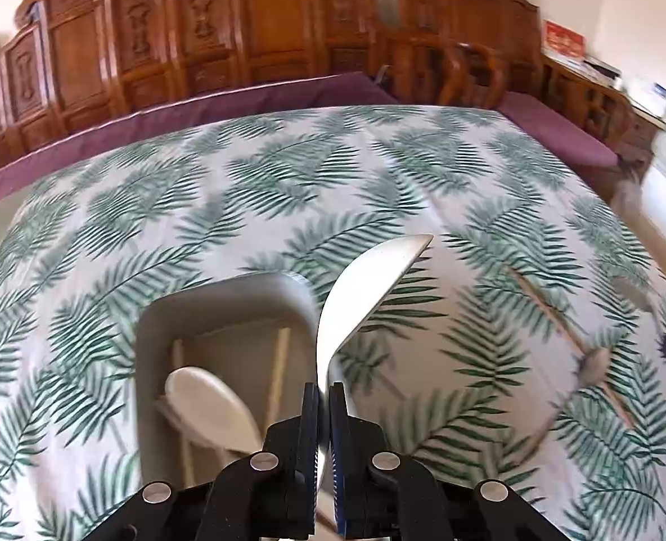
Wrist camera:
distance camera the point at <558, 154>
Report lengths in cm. Estimated at 81.9 centimeters.
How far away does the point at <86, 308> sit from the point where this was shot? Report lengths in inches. 10.7 inches.
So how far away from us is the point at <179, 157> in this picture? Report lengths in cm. Its depth is about 46.2 centimeters.
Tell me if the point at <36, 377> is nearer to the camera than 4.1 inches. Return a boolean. false
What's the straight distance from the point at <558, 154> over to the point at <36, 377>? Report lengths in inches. Somewhere around 47.0 inches.
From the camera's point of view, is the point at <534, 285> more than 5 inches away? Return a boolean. true
